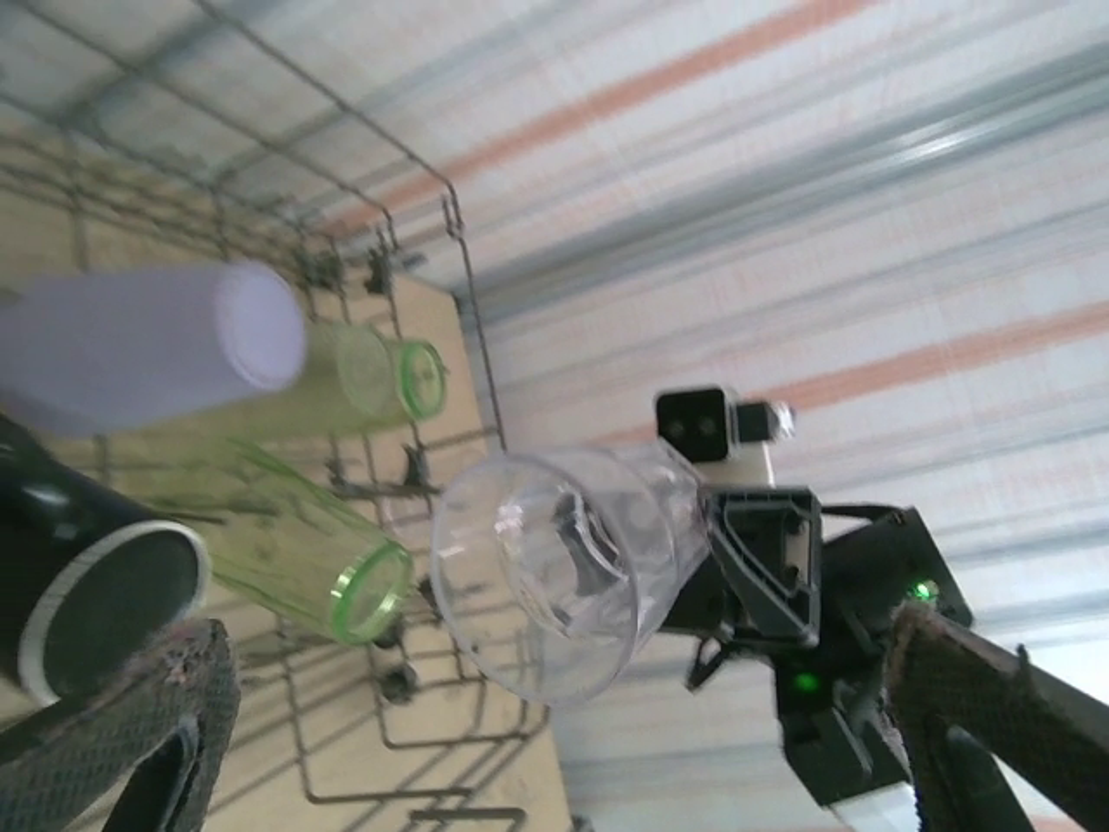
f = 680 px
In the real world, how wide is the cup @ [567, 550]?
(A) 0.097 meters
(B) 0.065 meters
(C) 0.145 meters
(A) 0.097 meters
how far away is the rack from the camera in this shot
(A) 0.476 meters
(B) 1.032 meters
(A) 0.476 meters
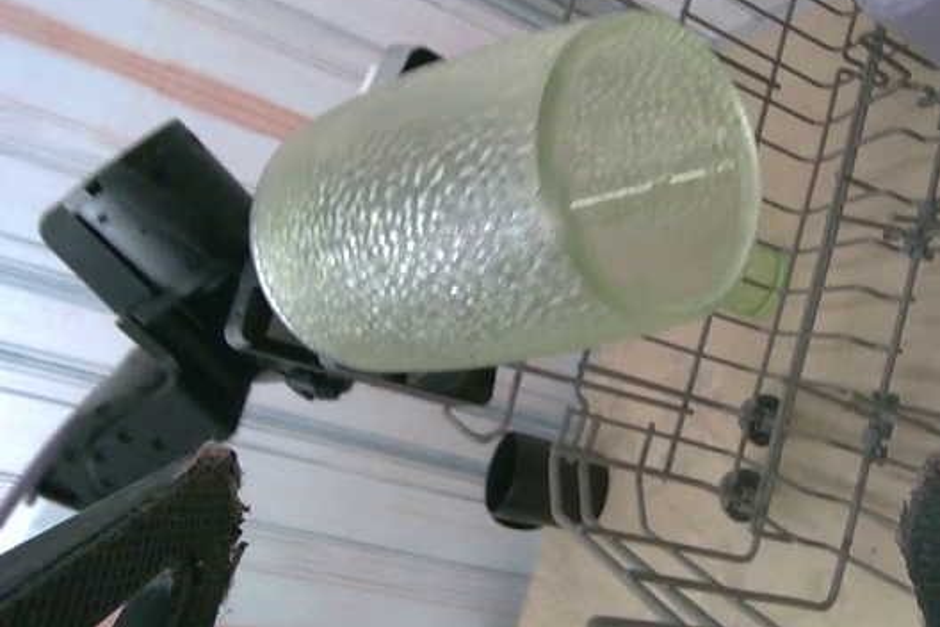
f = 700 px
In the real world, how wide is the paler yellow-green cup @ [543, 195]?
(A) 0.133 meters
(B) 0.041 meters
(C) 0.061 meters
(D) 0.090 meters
(C) 0.061 meters
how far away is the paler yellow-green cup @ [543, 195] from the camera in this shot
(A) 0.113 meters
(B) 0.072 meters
(A) 0.113 meters
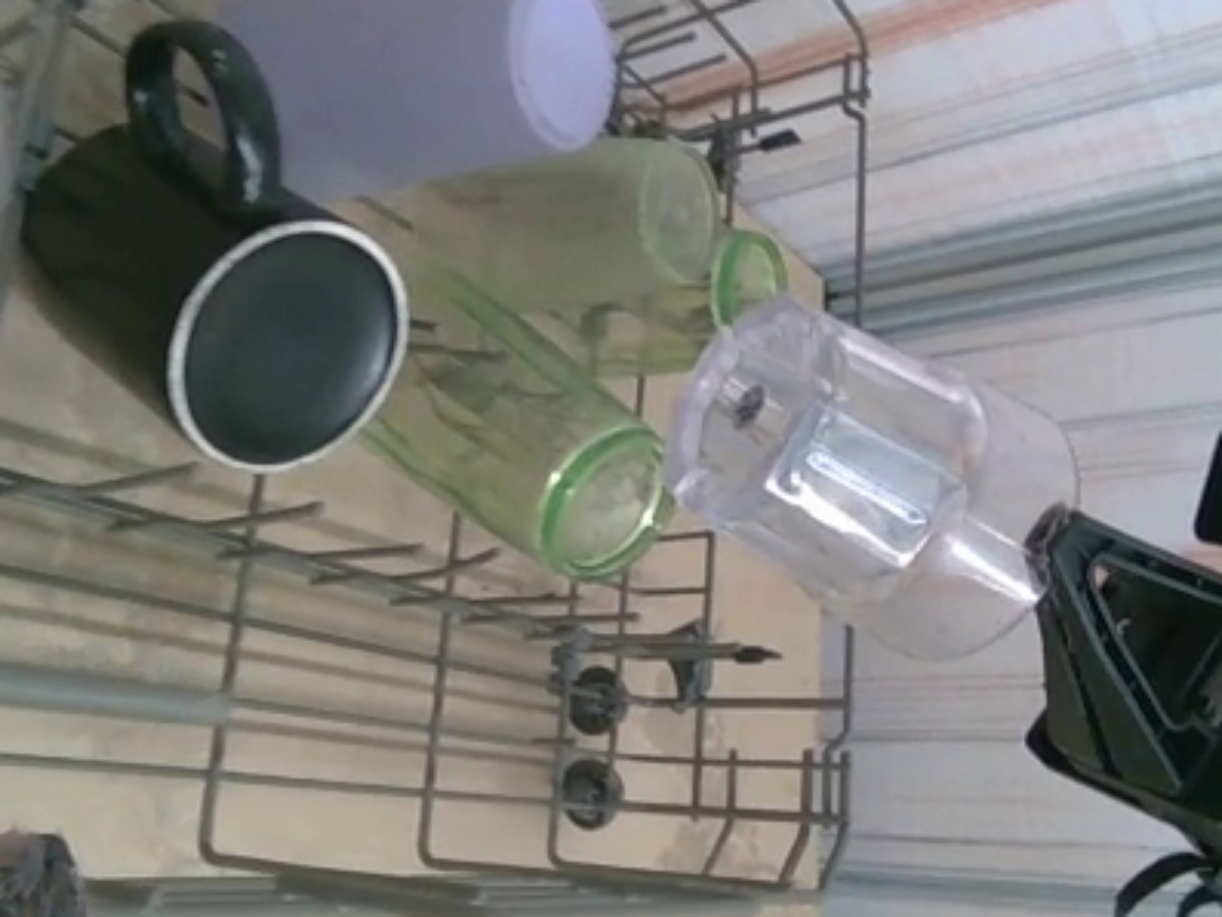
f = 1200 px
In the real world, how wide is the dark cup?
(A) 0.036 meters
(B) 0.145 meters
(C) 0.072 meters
(C) 0.072 meters
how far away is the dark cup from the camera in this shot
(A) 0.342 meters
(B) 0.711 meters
(A) 0.342 meters
